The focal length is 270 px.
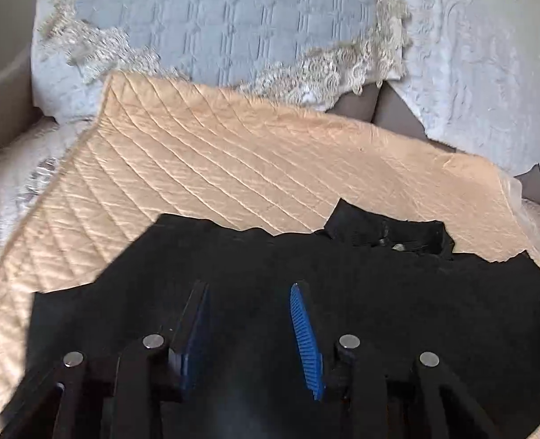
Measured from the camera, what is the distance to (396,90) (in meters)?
0.492

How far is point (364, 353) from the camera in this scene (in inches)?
2.82

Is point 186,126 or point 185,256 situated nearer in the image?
point 185,256

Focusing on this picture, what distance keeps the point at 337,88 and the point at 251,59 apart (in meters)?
0.157

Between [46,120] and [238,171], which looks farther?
[46,120]

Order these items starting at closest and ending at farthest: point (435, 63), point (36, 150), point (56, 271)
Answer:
point (56, 271), point (36, 150), point (435, 63)

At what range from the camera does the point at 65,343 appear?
0.115m

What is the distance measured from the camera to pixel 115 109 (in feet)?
1.148

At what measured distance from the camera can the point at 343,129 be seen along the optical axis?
0.473 metres

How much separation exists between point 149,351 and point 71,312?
0.109 metres

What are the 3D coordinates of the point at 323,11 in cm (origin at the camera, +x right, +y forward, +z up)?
(10.1, 37.0, 35.8)

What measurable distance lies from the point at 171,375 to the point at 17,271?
0.199 metres

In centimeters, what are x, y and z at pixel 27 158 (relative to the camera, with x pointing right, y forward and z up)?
(-35.5, 27.8, 9.1)

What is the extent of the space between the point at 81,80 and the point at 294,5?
397mm

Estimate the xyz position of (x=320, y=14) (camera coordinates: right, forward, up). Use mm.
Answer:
(95, 371, 352)

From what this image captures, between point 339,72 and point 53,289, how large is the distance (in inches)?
19.88

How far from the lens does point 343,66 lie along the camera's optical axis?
425 mm

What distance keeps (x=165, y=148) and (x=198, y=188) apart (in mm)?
91

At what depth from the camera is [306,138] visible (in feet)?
1.478

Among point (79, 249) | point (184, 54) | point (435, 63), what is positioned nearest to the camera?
point (79, 249)

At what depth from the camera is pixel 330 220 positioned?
0.917ft

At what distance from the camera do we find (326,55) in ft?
1.327

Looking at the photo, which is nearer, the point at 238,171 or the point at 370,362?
the point at 370,362
